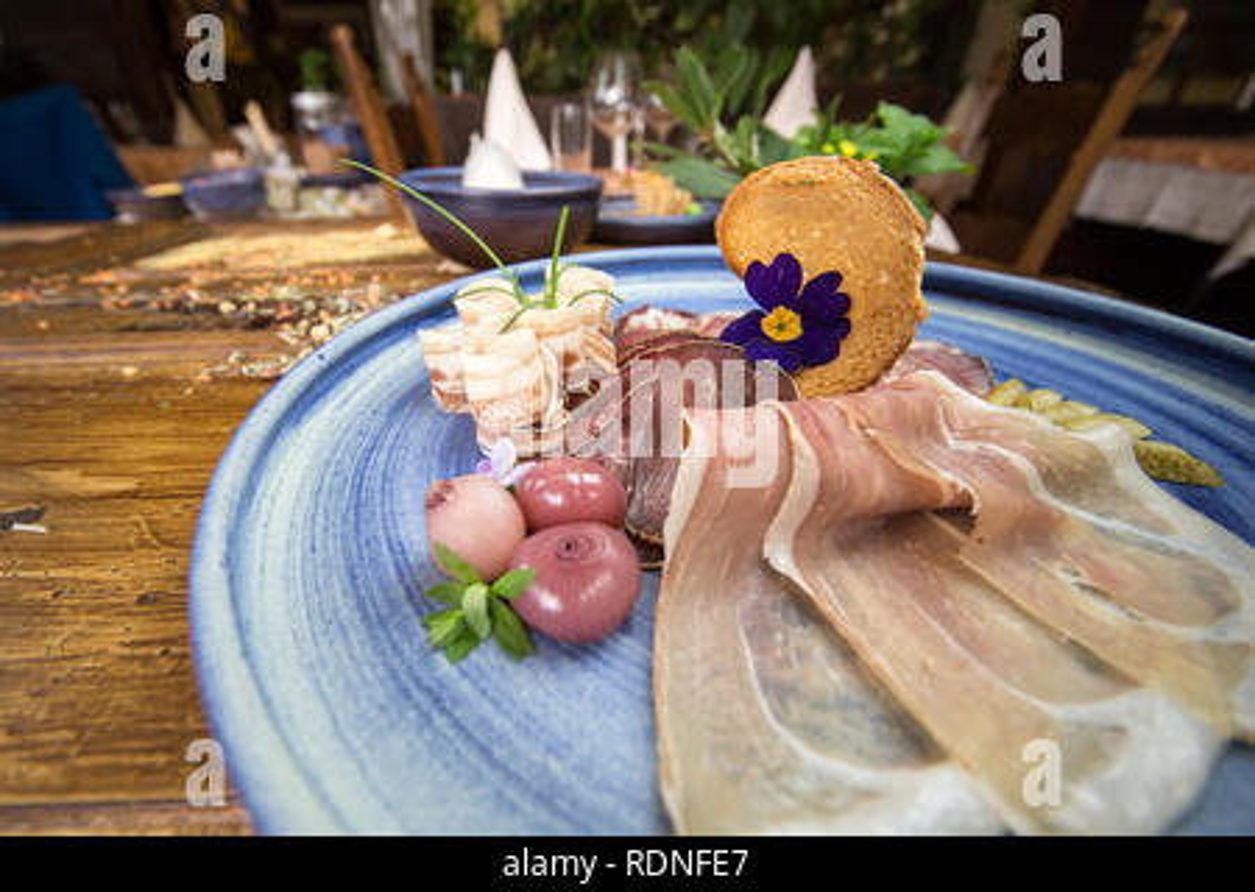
How wide is the crusty bread slice near <843, 243> where the fingers would close on it? Reply in plain English. Around 66 mm, I'd say.
Check whether the width of the cured ham near <963, 606> is under 59 mm. Write 1 for yes and 0 for no. 0
What distance separates the cured ham near <963, 606> from the camera? Reply in plain English. Its depth is about 148 mm.
The crusty bread slice near <843, 243> to the cured ham near <963, 606>, how far? Reply in plain English. roughly 111 mm
Estimate the distance between the camera and the herb sprig near <492, 255>. Reply in plain English. Roughly 196 mm.
